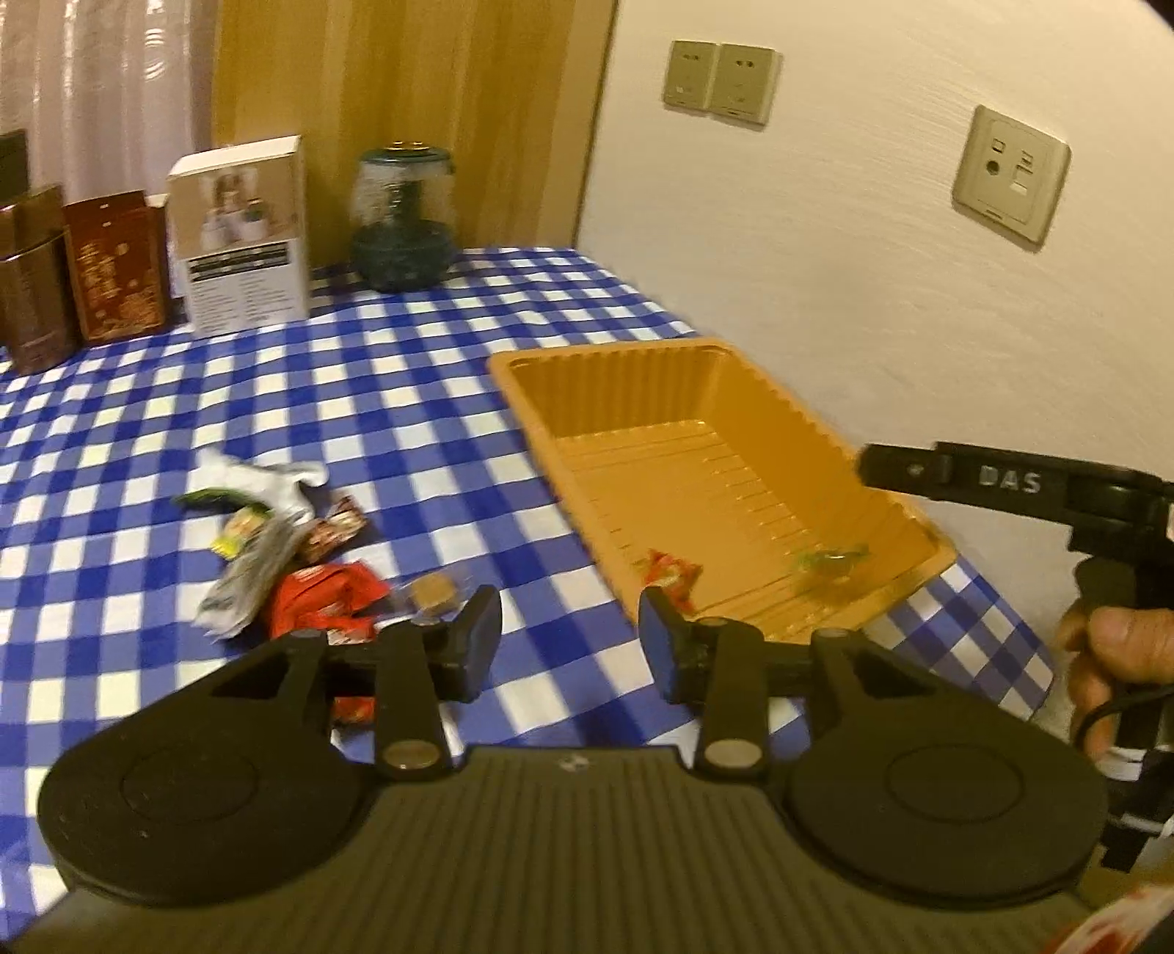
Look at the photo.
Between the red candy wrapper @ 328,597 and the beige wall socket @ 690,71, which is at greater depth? The beige wall socket.
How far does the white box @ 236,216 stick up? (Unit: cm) 18 centimetres.
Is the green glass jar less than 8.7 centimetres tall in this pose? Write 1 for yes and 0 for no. 0
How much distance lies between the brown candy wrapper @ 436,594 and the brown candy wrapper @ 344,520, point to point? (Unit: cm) 7 centimetres.
